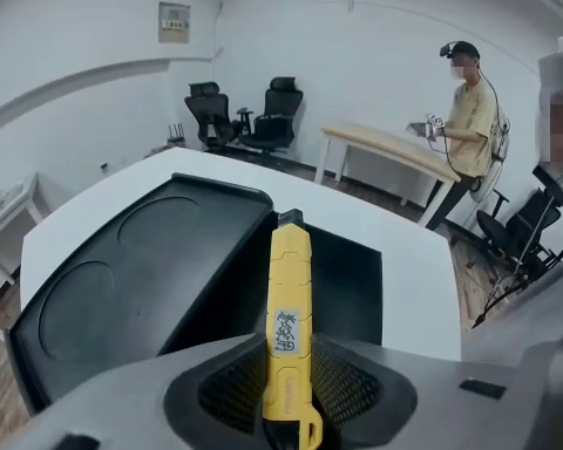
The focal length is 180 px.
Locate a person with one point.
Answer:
[470,125]

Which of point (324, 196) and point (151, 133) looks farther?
point (151, 133)

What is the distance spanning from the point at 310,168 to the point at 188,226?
2.487 meters

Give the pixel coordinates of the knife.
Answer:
[289,300]

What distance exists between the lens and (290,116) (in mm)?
1796

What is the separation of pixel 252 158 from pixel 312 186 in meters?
2.383

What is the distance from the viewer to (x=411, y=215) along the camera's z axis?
1.874 metres

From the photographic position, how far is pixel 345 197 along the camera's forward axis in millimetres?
374

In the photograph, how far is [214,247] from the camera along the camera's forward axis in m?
0.122

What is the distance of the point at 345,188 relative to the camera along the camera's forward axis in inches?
85.10

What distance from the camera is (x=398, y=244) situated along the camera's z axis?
272 millimetres

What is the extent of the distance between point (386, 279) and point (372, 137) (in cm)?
130.7

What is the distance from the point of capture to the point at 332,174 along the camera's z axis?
2.320m

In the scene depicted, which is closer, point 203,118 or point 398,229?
point 398,229

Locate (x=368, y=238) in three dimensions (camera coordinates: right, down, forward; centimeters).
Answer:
(14.7, 2.0, 27.9)

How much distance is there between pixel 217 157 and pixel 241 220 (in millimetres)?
456

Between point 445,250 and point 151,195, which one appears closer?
point 151,195

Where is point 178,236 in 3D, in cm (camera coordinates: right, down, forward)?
(-8.2, 0.7, 13.0)

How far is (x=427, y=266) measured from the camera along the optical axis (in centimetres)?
23.6
